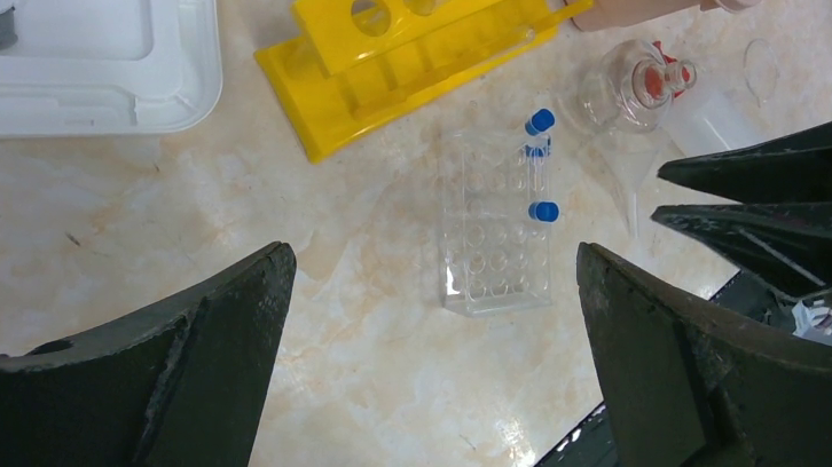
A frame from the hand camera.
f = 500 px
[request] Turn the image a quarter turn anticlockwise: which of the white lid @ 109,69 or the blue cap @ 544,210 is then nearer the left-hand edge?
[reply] The white lid
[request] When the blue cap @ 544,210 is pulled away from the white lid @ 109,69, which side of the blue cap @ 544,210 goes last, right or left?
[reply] Left
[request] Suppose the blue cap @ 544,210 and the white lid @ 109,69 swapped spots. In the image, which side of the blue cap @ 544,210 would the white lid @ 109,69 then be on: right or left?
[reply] Right
